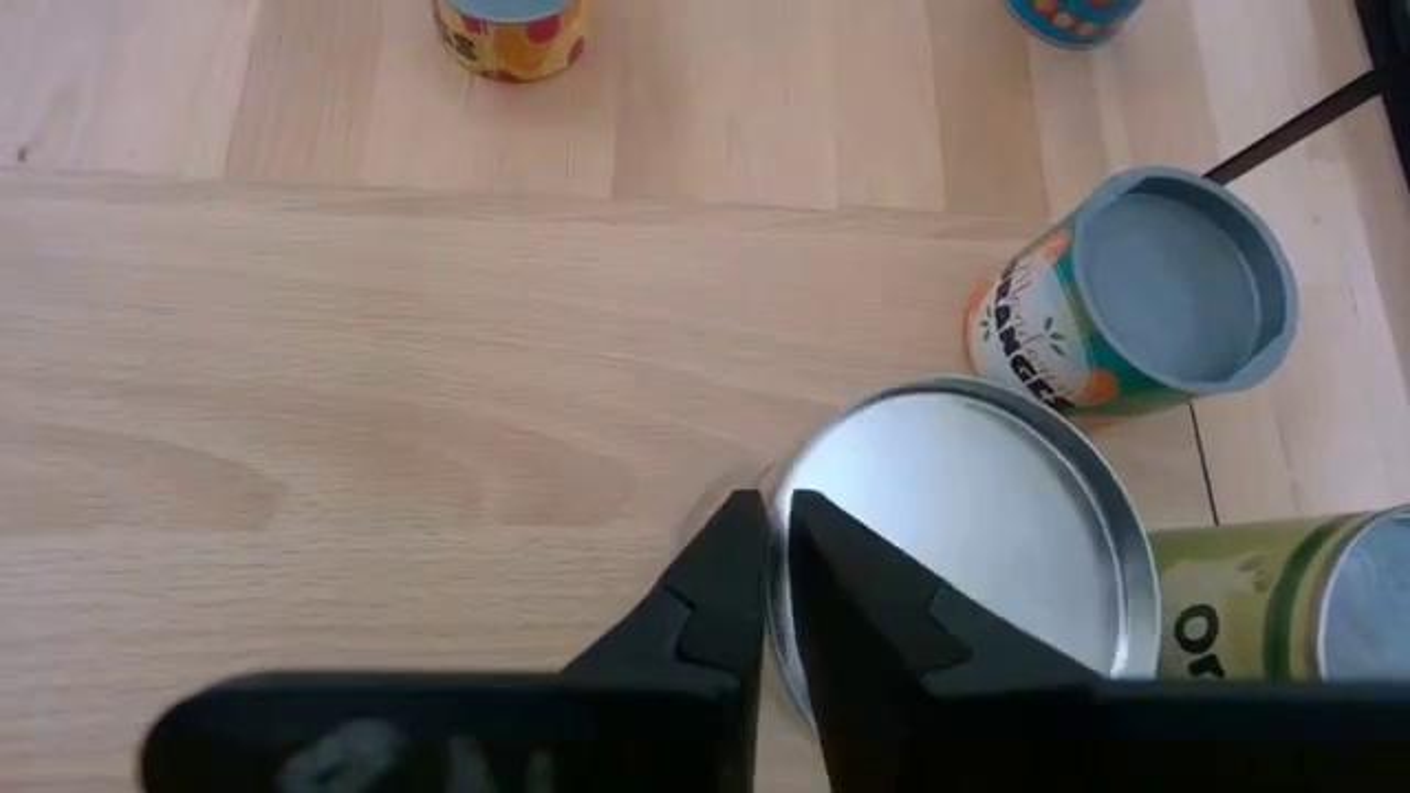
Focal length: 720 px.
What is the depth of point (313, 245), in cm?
20.8
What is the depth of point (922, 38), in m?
0.324
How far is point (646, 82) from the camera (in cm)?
29.5
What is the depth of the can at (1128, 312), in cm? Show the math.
Physical size ~ 6.0 cm
Edges: (1098, 188), (1153, 410)
Size in pixels = sqrt((1153 - 1098)**2 + (410 - 188)**2) = 229 px
Distance from the camera = focal length * physical size / size in pixels = 720 * 6.0 / 229 = 18.9 cm
